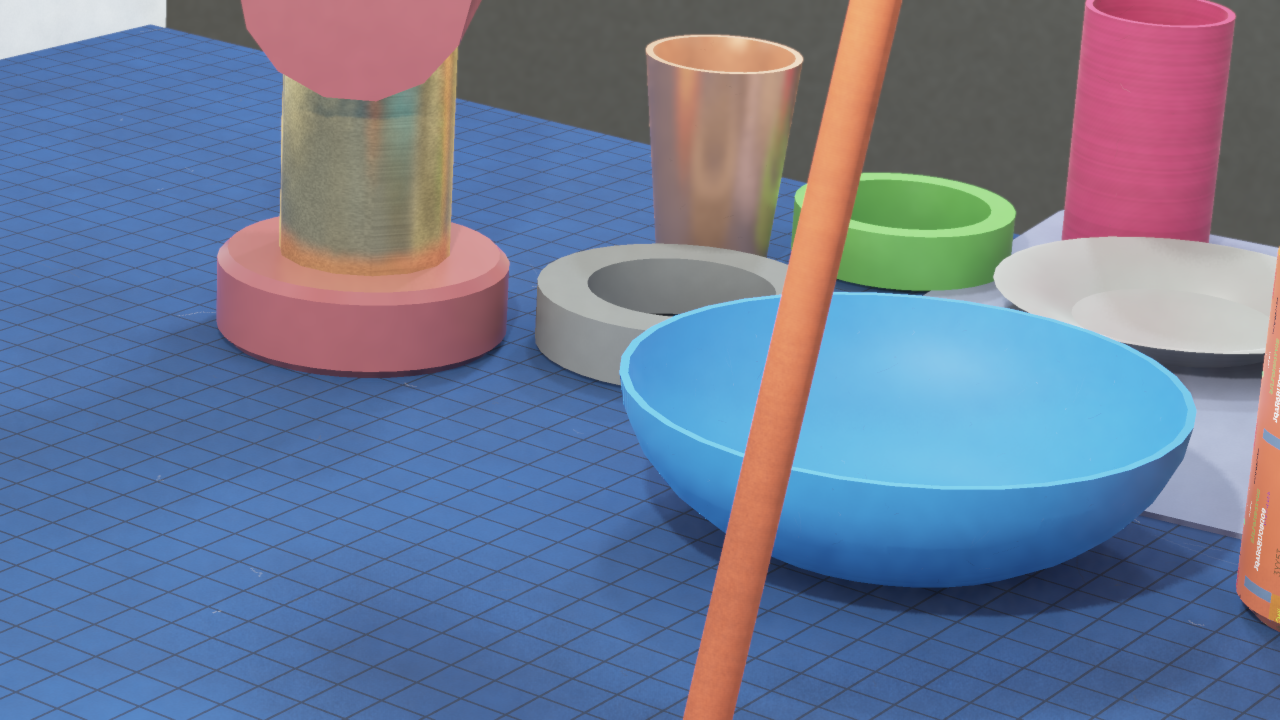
<question>how much farther is the surface at (54,107) compared to the bowl @ (921,427)
(in m) Round it. Just the number.</question>
<answer>0.4</answer>
<question>how much farther is the surface at (911,111) compared to the cup @ (719,137)
(in m) Round it. Just the number.</question>
<answer>2.9</answer>
<question>What is the depth value of the mug @ (1148,119), in m? Round it. Just the number.</question>
<answer>1.4</answer>
<question>Quick one: depth of the surface at (1222,210), in m? Round it. Just the number.</question>
<answer>3.9</answer>
<question>The cup @ (719,137) is how far from the mug @ (1148,119), in m? Round it. Just the number.</question>
<answer>0.2</answer>
<question>Need the farther of the surface at (730,478) and the surface at (418,59) from the camera.</question>
<answer>surface at (418,59)</answer>
